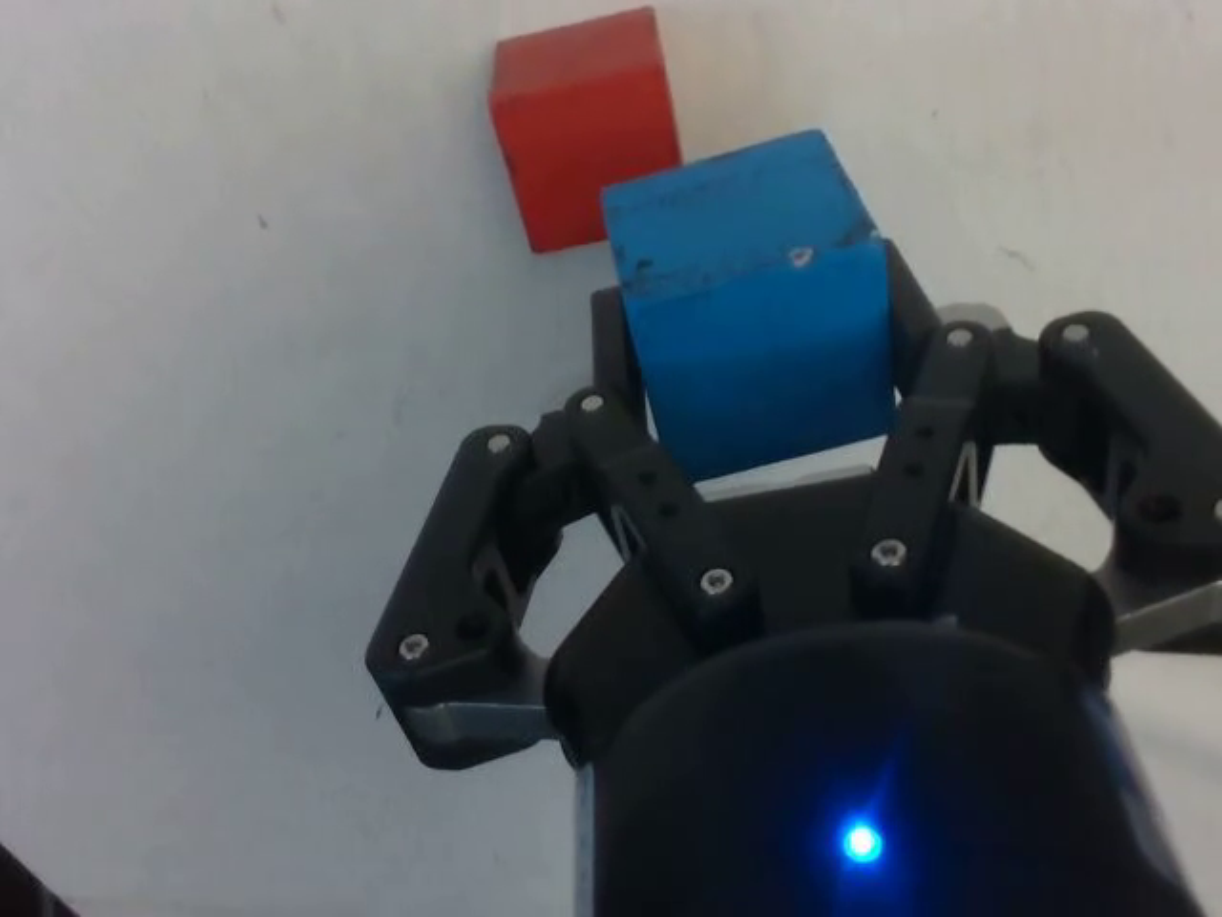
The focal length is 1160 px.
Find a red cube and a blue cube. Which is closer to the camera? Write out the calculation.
Red cube: pixel (583, 128), depth ~ 32.1 cm
Blue cube: pixel (758, 331), depth ~ 20.5 cm
Comparison: 20.5 < 32.1
Closer: blue cube
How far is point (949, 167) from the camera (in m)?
0.385
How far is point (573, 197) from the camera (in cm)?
33.4
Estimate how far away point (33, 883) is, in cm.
67.9
